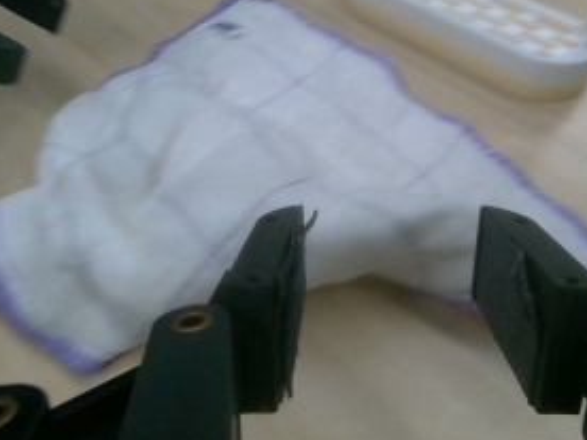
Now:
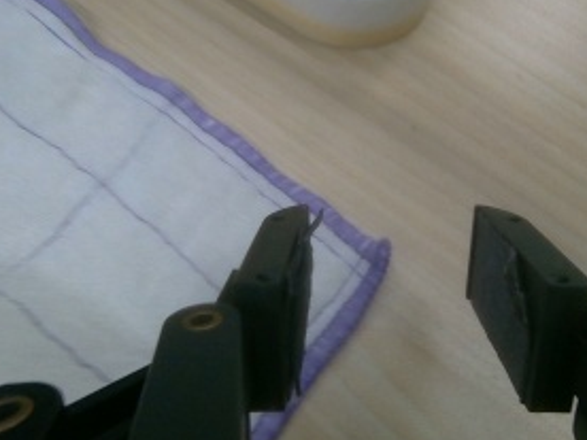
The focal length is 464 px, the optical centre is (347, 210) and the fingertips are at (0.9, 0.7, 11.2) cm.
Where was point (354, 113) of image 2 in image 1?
[551, 142]
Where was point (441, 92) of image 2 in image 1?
out of view
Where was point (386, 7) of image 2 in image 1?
[570, 73]
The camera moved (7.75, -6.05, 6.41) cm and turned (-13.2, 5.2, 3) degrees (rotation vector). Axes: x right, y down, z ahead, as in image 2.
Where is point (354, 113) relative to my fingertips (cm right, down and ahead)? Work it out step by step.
In image 1: (551, 142)
Lens distortion: small
With the camera's turn undone = (551, 142) rotated by (13.2, -5.2, -3) degrees = (507, 21)
Disparity in x = 507 - 354 = 153 px
Pixels from centre = 507 - 347 = 160 px
Depth = (focal length × move right - pixels from centre × move ahead) / disparity = (464 × 7.75 - 160 × 6.41) / 153 = (3596 - 1025.6) / 153 = 2570.4 / 153 = 16.8 cm
Right of the camera = (x - centre x) × depth / focal length = (354 - 347) × 16.8 / 464 = 0.3 cm
Down from the camera = (y - centre y) × depth / focal length = (113 - 210) × 16.8 / 464 = -3.5 cm
Offset = (right, down, depth) - fingertips = (0.3, -3.5, 16.8) - (0.9, 0.7, 11.2) = (-0.6, -4.2, 5.6) cm
Would closing now pinch that exact spot? no
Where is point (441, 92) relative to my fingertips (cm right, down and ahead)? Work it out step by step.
In image 1: out of view, so can't triangulate
Estimated depth ≈ 17.3 cm
Right of the camera = (x - centre x) × depth / focal length = (441 - 347) × 17.3 / 464 = 3.5 cm
Down from the camera = (y - centre y) × depth / focal length = (92 - 210) × 17.3 / 464 = -4.4 cm
Offset = (right, down, depth) - fingertips = (3.5, -4.4, 17.3) - (0.9, 0.7, 11.2) = (2.6, -5.1, 6.1) cm
Would closing now pinch that exact spot? no
